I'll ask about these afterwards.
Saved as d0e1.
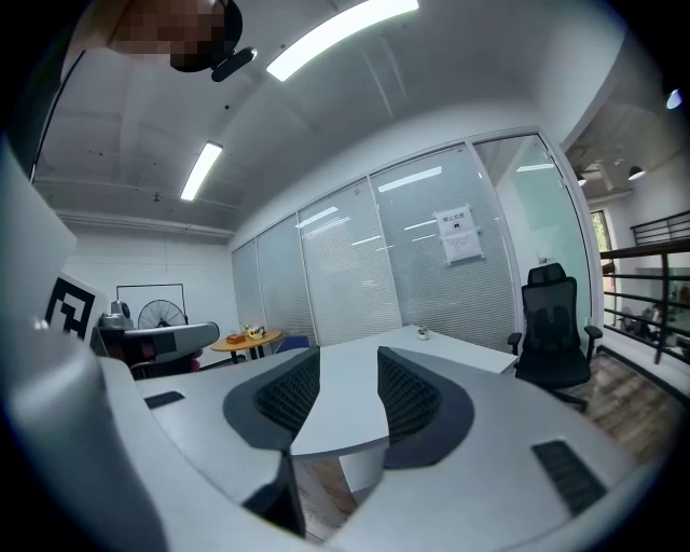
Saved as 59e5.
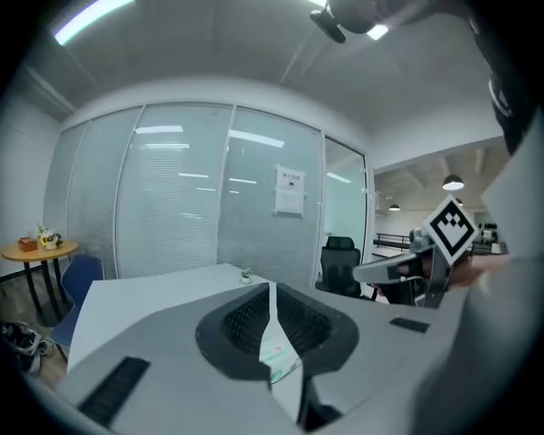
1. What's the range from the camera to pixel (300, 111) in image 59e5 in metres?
1.44 metres
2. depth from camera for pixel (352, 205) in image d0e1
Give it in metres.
1.89 metres
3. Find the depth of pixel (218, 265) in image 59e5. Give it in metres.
1.07 metres
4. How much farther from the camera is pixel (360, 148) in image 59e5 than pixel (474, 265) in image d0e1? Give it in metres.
0.51 metres
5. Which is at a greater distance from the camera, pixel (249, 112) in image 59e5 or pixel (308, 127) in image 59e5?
Pixel (308, 127) in image 59e5
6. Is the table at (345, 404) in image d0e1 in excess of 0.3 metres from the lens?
Yes
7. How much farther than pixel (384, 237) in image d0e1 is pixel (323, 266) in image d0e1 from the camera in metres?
0.39 metres
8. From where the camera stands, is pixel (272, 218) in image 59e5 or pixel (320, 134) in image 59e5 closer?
Pixel (272, 218) in image 59e5
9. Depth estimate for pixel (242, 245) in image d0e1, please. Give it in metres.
3.23 metres
